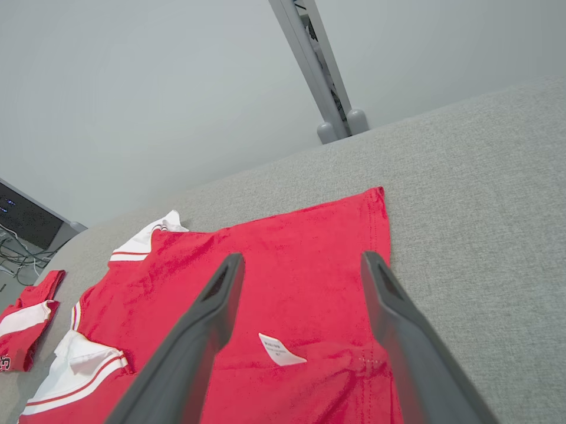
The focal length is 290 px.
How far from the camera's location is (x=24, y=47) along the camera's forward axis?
0.606 metres

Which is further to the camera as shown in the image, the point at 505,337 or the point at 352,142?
the point at 352,142

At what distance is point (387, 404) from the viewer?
0.540 ft

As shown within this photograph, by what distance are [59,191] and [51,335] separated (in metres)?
0.670

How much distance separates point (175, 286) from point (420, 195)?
27.5cm

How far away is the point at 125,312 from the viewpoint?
334mm

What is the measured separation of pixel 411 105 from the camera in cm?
60.9

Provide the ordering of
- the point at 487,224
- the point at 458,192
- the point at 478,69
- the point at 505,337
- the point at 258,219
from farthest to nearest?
the point at 478,69 → the point at 258,219 → the point at 458,192 → the point at 487,224 → the point at 505,337

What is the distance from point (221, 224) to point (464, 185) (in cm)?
27.3

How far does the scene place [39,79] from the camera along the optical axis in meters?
0.655

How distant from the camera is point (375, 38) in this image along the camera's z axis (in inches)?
20.79

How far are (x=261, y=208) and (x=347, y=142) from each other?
145 mm

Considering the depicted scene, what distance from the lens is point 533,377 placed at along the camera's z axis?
5.79 inches

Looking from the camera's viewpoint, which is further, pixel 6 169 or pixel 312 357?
pixel 6 169

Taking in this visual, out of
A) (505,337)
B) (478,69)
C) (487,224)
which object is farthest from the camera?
(478,69)

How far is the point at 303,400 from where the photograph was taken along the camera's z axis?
0.179 meters

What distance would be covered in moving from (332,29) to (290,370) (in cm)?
55.3

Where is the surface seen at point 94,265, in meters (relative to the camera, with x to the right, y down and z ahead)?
(-0.306, 0.088, 0.482)

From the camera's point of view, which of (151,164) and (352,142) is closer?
(352,142)

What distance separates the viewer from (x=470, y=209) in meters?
0.230

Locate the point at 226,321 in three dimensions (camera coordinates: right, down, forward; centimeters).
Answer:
(-1.6, 3.2, 8.4)

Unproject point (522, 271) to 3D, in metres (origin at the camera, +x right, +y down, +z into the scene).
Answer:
(0.163, 0.040, 0.184)

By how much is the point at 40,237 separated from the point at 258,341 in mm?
1881
